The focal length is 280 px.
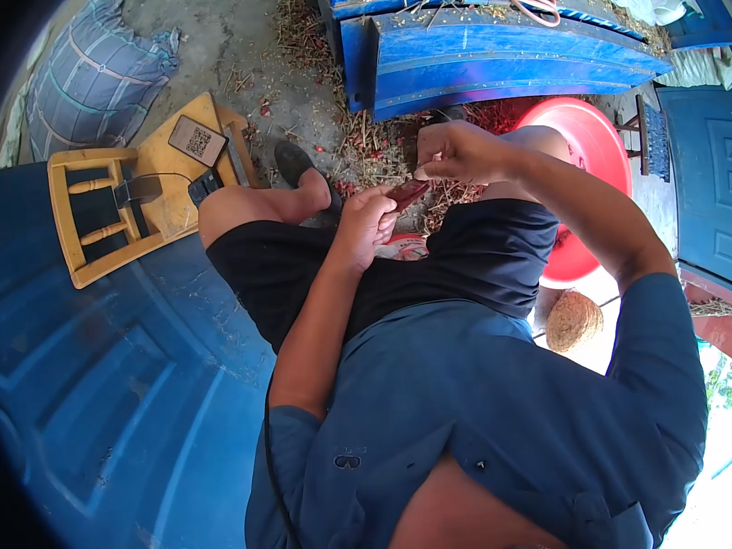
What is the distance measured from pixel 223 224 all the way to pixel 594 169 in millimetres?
1266

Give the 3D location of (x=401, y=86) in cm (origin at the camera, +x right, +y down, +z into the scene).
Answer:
(5.2, -32.2, 40.0)

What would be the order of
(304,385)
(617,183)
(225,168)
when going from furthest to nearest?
(617,183) > (225,168) > (304,385)

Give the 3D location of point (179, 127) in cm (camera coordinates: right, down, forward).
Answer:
(-44.1, -32.9, 47.3)

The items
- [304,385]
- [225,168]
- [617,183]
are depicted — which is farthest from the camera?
[617,183]

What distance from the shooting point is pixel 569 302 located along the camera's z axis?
943 millimetres

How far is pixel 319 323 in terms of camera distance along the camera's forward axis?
0.36 m

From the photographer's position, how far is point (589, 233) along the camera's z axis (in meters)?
0.25

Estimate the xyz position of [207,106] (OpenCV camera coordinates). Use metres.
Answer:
(-0.373, -0.372, 0.475)

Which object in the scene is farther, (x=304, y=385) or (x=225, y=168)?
(x=225, y=168)

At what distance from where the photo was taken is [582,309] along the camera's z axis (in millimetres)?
858

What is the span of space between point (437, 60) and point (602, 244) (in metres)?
0.36

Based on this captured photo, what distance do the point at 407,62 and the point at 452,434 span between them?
47.6 centimetres

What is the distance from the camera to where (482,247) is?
406 mm

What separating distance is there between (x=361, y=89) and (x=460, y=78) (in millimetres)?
187

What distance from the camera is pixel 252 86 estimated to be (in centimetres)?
71.9

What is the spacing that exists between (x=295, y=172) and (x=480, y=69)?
58.0 centimetres

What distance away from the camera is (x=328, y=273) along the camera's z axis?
367 millimetres

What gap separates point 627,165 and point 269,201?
118.8 cm

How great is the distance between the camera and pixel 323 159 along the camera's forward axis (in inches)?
32.05

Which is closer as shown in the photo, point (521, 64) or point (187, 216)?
point (521, 64)

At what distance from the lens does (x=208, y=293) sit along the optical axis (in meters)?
0.72

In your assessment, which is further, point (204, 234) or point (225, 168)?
point (225, 168)
